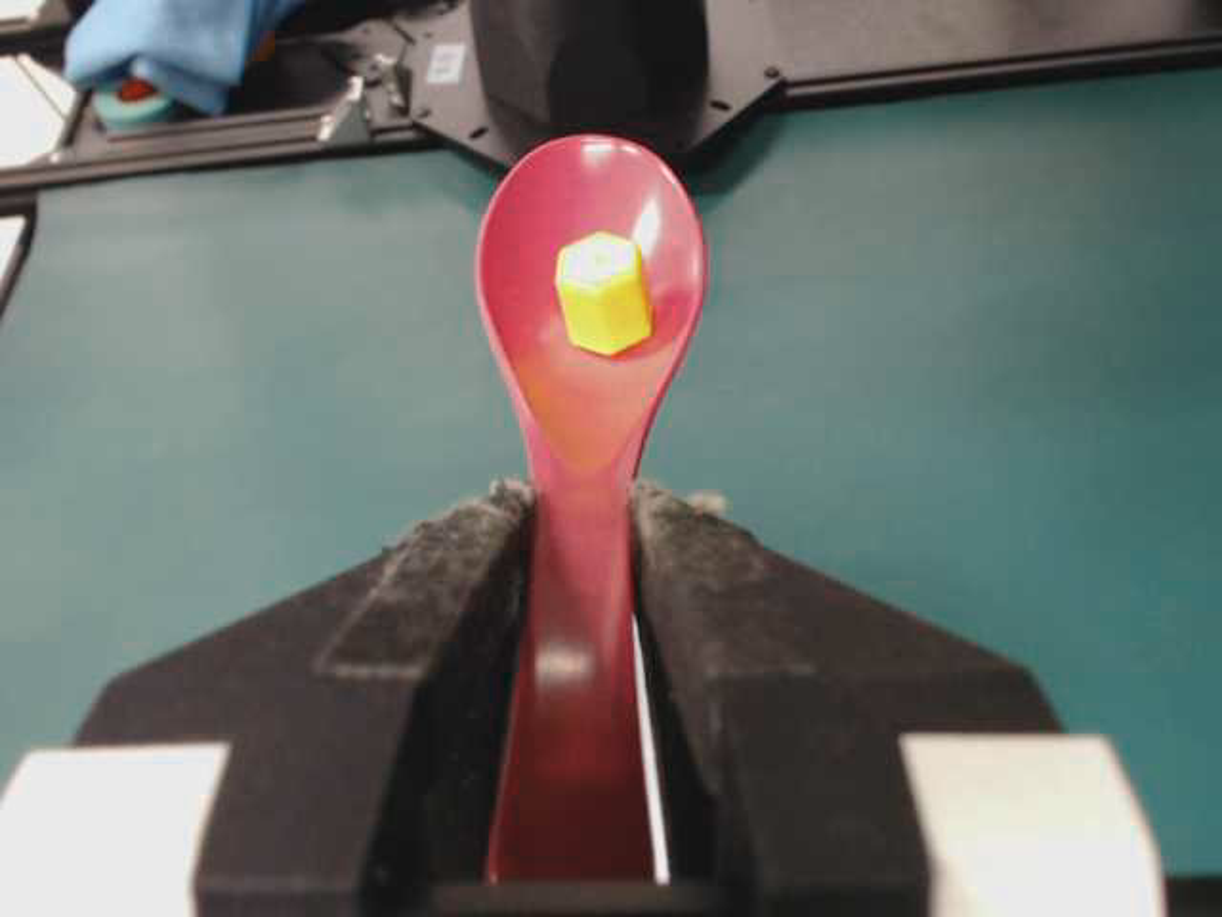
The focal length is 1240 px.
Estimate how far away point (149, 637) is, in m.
0.479
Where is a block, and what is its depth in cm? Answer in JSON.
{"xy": [606, 291], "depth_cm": 17.0}
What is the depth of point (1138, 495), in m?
0.486
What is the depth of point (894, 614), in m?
0.102
